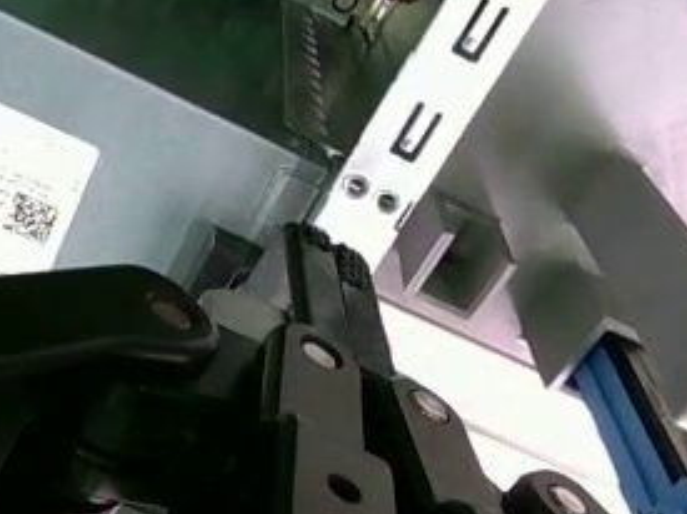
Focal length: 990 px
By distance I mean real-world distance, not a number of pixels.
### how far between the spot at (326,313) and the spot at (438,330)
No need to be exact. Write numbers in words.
twenty-eight centimetres

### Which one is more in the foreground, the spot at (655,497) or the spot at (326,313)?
the spot at (326,313)

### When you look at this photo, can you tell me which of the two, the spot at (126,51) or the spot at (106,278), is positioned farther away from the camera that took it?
the spot at (126,51)

